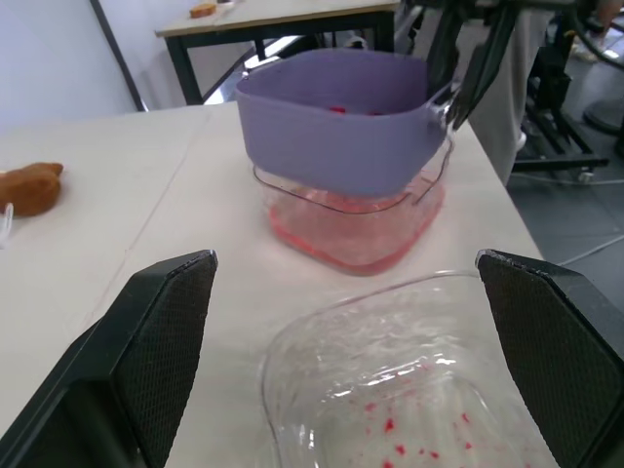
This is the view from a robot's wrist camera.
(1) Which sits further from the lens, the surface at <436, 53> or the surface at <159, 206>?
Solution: The surface at <159, 206>.
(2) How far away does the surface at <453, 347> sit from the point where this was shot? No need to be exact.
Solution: 262 mm.
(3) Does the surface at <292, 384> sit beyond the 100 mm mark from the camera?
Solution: Yes.
